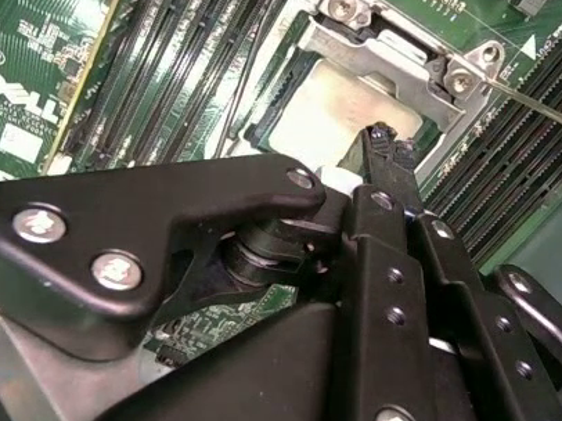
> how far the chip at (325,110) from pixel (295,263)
3.2 inches.
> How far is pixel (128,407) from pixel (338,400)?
1.0 inches.
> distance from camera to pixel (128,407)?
2.5 inches.
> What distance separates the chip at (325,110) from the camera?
7.1 inches.
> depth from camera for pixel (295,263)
4.6 inches.
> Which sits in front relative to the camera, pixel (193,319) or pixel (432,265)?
Pixel (432,265).
